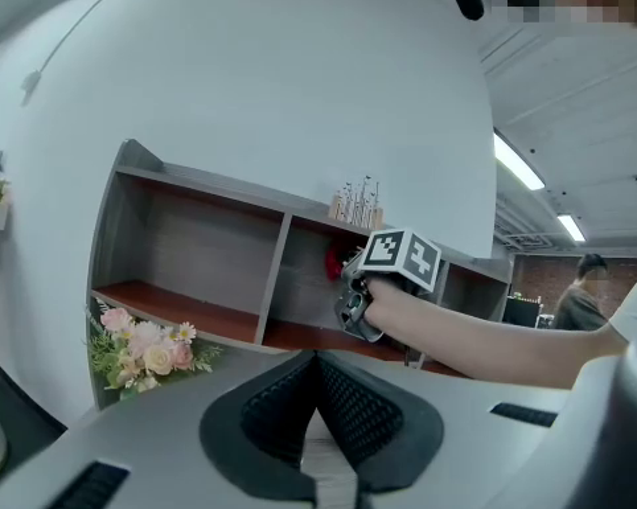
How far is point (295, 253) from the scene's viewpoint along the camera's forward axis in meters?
0.42

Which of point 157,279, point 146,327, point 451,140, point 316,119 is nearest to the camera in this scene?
point 146,327

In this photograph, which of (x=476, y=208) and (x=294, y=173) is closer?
(x=294, y=173)

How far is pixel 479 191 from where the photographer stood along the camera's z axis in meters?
0.54

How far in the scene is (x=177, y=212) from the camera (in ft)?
1.20

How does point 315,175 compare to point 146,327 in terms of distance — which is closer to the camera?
point 146,327

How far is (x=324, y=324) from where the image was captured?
43.9 cm

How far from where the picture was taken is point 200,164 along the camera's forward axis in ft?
1.26

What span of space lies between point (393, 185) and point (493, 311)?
1.436 feet

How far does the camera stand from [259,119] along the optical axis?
1.334 feet

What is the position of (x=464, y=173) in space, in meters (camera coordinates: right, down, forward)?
(0.466, -0.257, 0.523)

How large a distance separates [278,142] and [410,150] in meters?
0.35

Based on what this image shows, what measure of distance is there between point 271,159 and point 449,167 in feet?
1.70

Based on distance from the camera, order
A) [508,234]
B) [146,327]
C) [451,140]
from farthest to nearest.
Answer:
[508,234] → [451,140] → [146,327]

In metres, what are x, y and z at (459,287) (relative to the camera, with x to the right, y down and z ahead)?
(0.421, 0.101, 0.519)

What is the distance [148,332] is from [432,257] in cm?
42.2

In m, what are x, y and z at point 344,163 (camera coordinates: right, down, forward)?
(0.061, -0.217, 0.445)

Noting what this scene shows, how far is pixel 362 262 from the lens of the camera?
27.7 centimetres

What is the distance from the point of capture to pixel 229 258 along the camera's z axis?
0.39 meters

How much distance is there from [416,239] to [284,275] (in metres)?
0.28

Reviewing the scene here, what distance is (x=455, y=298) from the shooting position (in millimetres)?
518

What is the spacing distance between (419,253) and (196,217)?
1.355 ft

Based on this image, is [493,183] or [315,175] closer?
[315,175]
